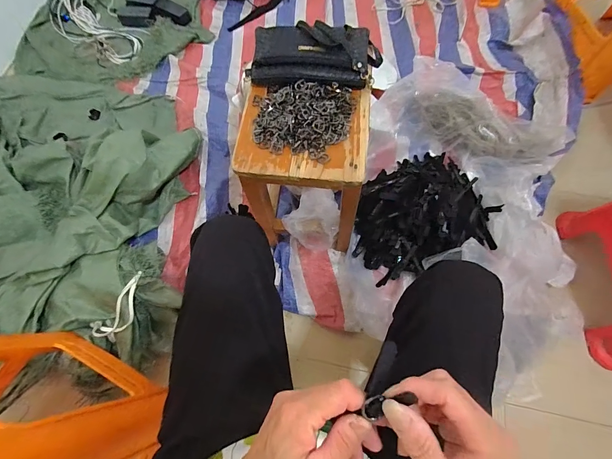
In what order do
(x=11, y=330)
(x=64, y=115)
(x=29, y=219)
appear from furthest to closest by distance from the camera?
(x=64, y=115) → (x=29, y=219) → (x=11, y=330)

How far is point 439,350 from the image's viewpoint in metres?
0.370

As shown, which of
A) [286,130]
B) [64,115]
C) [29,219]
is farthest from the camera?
[64,115]

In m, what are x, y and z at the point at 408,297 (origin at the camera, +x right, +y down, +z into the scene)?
(0.142, 0.095, 0.429)

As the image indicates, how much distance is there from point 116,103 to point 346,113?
35.59 inches

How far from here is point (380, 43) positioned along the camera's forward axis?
114.7cm

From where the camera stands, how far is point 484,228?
0.798 meters

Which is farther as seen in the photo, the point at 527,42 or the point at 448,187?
the point at 527,42

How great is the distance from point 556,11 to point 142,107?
4.636ft

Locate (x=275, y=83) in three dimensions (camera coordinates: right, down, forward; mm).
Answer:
(-57, -269, 569)

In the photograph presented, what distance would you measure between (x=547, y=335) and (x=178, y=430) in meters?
0.774

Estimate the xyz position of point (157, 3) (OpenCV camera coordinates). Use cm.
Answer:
(-59.8, -91.1, 123.9)

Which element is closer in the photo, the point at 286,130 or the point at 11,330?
the point at 286,130

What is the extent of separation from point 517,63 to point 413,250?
82.7 centimetres

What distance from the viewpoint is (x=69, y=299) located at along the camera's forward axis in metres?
0.724

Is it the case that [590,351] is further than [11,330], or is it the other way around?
[590,351]

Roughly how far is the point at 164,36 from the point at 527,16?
1424mm

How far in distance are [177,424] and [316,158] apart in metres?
0.417

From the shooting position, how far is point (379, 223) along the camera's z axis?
0.832 meters

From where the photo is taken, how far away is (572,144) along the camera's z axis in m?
0.956

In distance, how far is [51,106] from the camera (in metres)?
1.103

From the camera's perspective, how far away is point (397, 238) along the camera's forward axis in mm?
793

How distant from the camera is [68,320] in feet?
2.314
